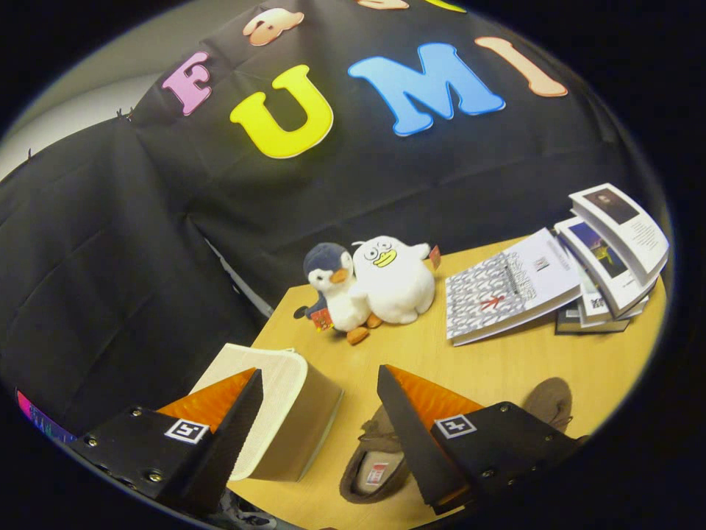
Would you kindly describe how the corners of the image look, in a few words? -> Black, outside the fisheye circle
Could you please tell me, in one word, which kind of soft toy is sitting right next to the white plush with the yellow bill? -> Penguin
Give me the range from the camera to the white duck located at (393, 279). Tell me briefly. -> Looks like 45.7 cm.
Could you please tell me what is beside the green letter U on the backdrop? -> The U is yellow, between F and M.
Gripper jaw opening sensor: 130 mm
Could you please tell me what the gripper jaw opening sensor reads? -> 130 mm
